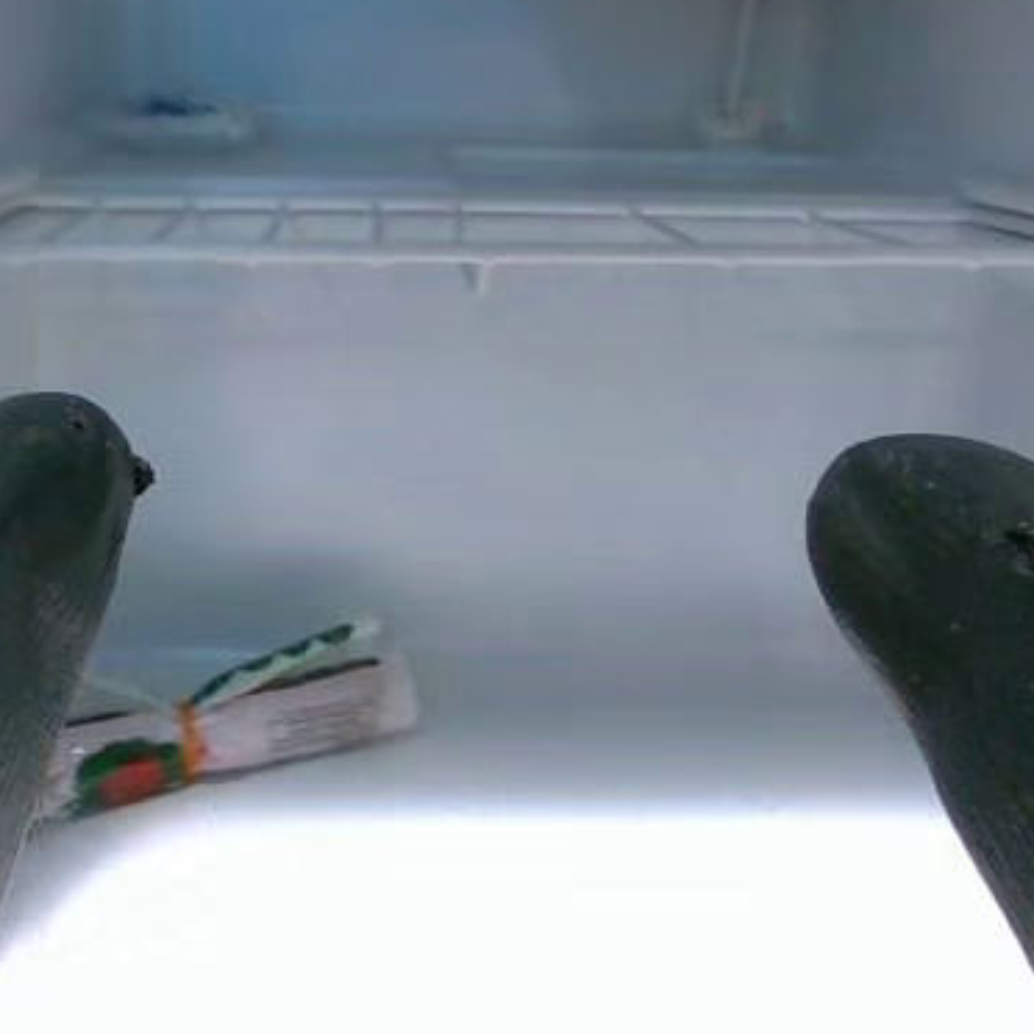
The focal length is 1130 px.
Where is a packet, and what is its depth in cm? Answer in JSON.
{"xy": [237, 721], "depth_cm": 37.5}
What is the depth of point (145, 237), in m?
0.331
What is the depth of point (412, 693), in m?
0.396
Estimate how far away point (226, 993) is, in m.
0.281
